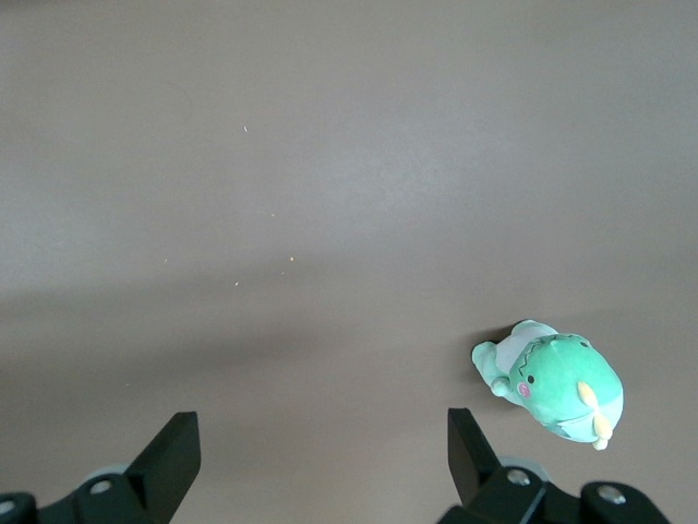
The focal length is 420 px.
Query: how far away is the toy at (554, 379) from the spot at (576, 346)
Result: 4.4 centimeters
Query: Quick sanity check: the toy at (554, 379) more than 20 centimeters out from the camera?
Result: yes
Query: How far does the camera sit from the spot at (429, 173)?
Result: 55.7 centimeters
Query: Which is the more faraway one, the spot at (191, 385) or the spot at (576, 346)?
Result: the spot at (191, 385)
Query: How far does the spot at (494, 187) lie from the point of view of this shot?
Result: 56.3 centimeters
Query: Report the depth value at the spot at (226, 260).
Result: 56.0 centimeters
